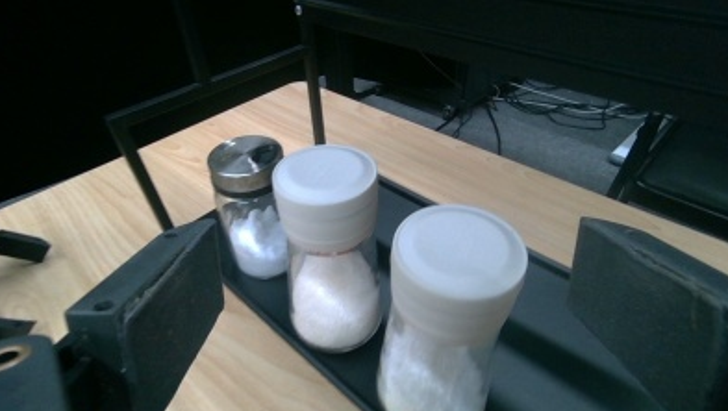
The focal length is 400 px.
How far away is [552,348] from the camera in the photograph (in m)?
0.277

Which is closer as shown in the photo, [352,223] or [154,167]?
[352,223]

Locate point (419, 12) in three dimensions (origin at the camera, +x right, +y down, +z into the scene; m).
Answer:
(0.039, -0.138, 0.288)

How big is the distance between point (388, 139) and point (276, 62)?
0.622 feet

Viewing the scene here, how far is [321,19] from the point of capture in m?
0.354

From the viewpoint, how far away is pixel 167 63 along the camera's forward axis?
102.6 centimetres

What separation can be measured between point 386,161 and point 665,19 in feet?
1.000

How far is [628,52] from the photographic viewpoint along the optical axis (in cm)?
22.0

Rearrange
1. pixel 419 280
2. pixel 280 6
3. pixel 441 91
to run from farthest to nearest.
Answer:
1. pixel 441 91
2. pixel 280 6
3. pixel 419 280

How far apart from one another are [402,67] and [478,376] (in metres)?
1.830

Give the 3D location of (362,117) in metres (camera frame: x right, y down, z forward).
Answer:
(-0.003, -0.123, 0.564)

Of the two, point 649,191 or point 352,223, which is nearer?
point 352,223

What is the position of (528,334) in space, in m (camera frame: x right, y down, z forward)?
(0.117, 0.092, 0.287)

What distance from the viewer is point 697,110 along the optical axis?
0.214 m

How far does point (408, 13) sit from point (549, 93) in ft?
6.750

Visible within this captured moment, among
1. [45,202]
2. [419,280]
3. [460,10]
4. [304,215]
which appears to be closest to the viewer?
[419,280]

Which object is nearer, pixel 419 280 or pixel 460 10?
pixel 419 280

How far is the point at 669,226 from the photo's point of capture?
0.388m

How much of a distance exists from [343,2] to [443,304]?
0.894ft

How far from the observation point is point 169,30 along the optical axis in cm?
99.4

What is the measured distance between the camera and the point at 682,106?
21.7cm

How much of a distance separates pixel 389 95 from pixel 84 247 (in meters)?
1.786

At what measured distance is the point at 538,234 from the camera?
38.4 cm
